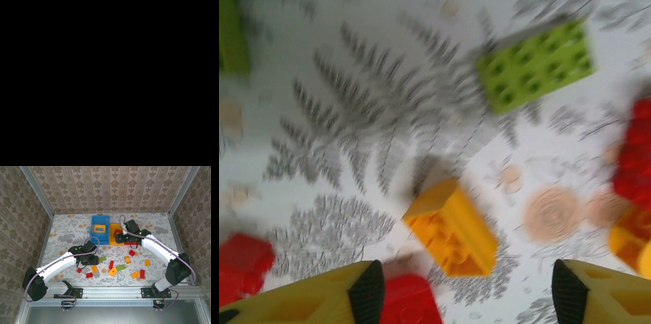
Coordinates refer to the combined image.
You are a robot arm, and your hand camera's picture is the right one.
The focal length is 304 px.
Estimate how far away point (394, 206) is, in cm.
17.8
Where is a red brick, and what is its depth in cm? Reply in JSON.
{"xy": [406, 311], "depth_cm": 17.1}
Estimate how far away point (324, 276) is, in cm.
7.9
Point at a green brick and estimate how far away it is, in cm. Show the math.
Pixel: (537, 63)
Edges: (482, 89), (588, 45)
Apparent span = √((588 - 482)² + (89 - 45)²) = 115 px
True span ≈ 6.4 cm
Depth = focal length × true span / apparent span = 304 × 6.4 / 115 = 16.9 cm
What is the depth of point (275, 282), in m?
0.18
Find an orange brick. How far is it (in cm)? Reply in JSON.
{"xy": [450, 227], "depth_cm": 14.8}
